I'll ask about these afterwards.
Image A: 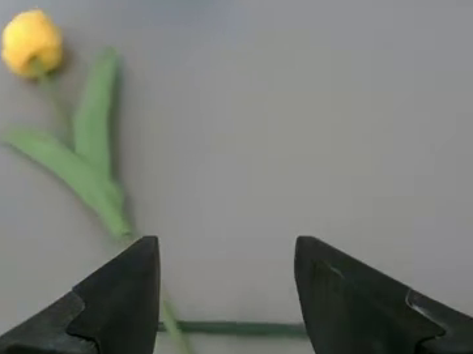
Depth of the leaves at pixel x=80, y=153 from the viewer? 20.5 cm
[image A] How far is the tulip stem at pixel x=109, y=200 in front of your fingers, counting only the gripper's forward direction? 8.0 cm
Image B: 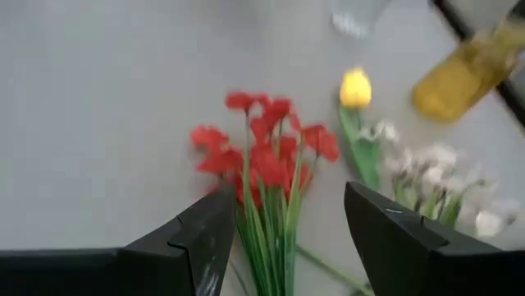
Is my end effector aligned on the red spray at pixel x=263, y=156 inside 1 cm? no
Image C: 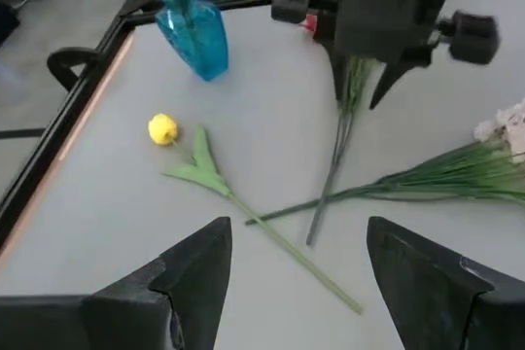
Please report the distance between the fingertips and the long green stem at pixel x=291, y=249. 18.6 cm
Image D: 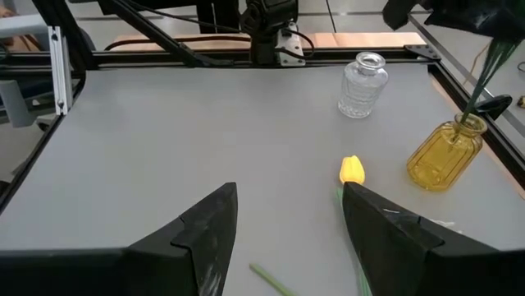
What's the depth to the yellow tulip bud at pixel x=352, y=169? 36.7 cm
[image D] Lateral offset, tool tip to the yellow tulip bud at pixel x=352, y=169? right: 10.8 cm
